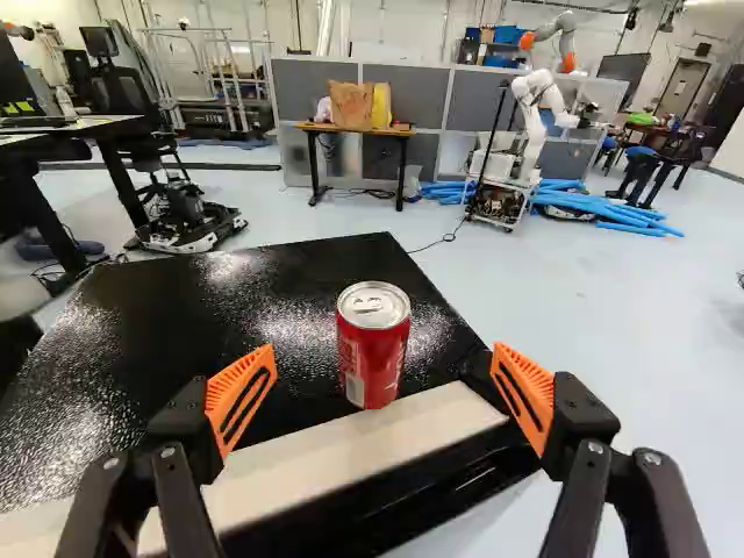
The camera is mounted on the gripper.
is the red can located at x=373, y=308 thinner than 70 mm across yep
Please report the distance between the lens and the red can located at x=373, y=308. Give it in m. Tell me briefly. The red can located at x=373, y=308 sits 0.202 m from the camera.
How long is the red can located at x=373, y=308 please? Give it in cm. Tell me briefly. At full length, the red can located at x=373, y=308 measures close to 11.1 cm.
